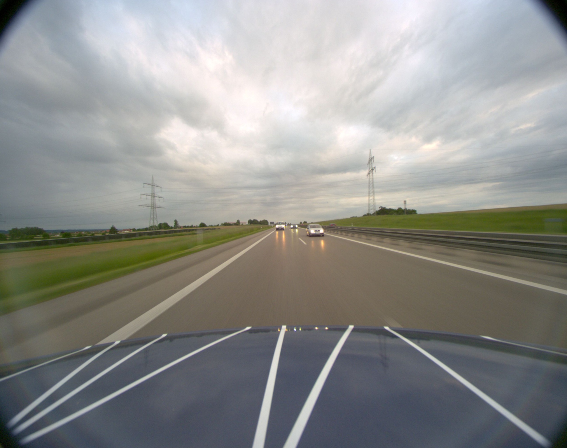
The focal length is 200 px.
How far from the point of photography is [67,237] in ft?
201

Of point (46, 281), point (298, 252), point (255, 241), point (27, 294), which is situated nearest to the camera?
point (27, 294)

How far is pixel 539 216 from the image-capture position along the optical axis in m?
24.7

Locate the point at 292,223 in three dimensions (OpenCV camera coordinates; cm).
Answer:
(279, -81, 6736)

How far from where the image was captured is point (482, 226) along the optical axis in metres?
26.2

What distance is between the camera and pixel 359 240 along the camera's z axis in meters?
17.1

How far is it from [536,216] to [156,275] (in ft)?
134

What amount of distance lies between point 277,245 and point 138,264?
849 centimetres

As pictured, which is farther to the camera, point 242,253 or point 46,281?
point 242,253

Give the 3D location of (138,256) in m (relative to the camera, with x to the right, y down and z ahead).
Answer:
(-8.76, 1.83, 11.96)

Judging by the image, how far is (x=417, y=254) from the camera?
9648 mm

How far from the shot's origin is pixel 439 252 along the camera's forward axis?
10.2 metres

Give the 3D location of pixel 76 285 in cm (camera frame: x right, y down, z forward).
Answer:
(-720, 205, 688)

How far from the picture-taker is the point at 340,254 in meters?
10.1

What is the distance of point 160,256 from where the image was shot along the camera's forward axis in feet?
39.9

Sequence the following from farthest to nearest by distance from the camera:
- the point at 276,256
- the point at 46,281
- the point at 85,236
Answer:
the point at 85,236, the point at 276,256, the point at 46,281

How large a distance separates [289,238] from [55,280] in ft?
55.0

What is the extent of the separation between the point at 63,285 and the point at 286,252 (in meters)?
8.82

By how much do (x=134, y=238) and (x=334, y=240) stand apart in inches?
2629

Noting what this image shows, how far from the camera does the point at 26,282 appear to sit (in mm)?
6175

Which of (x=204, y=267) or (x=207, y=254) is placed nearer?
(x=204, y=267)

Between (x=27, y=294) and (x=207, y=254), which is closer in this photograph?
(x=27, y=294)

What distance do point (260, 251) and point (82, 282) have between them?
776 centimetres
